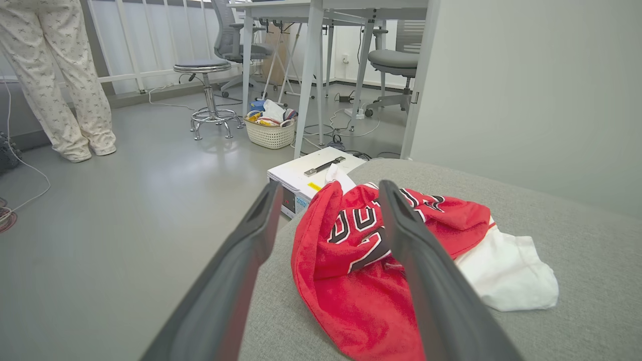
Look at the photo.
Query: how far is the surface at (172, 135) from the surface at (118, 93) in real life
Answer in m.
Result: 1.10
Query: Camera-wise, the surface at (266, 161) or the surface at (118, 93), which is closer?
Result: surface at (266, 161)
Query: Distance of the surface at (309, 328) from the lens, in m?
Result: 0.23
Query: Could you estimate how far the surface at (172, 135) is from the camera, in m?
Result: 1.65
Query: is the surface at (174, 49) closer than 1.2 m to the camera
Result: no
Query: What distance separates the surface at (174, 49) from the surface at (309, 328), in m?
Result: 2.95
